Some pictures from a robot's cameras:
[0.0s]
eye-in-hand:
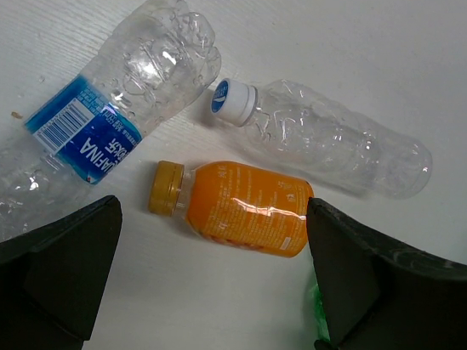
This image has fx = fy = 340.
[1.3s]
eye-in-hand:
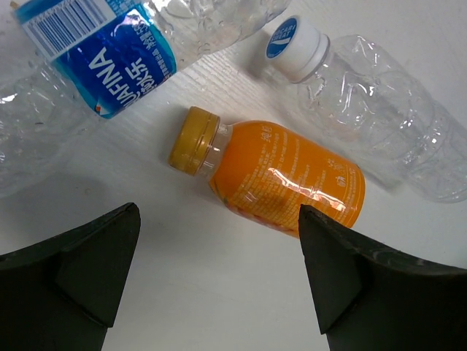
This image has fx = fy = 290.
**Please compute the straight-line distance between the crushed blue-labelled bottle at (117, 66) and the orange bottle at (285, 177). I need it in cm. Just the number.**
9.9

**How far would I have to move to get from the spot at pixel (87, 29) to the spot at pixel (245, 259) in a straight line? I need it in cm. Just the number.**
20.4

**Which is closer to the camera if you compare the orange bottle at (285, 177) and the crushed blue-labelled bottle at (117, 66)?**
crushed blue-labelled bottle

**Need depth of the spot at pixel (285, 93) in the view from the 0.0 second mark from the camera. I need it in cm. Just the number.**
26.5

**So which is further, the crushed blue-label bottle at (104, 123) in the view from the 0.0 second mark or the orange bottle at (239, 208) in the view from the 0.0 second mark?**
orange bottle

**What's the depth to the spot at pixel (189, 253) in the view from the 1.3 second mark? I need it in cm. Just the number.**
22.9

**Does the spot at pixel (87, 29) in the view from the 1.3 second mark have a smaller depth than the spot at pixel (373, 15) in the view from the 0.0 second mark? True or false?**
true

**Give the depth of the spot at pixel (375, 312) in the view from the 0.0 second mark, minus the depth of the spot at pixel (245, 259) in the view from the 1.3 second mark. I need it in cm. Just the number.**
-17.0

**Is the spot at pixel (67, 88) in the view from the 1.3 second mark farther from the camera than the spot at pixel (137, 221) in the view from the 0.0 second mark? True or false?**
false

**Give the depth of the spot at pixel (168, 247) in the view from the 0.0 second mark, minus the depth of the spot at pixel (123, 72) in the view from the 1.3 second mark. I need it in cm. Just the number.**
15.8

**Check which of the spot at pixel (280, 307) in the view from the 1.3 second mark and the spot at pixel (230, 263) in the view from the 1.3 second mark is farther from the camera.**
spot at pixel (280, 307) in the view from the 1.3 second mark

